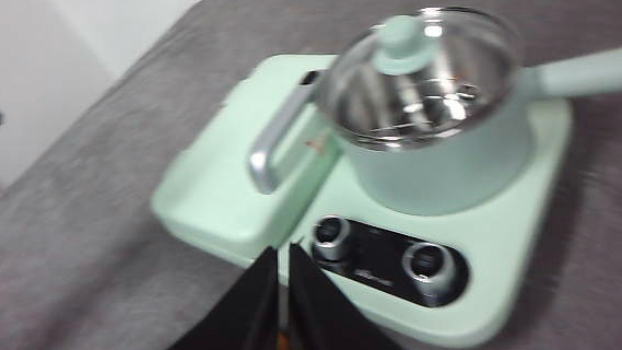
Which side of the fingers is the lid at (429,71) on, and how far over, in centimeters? right 11.3
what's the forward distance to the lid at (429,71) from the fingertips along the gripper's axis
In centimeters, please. 26.8
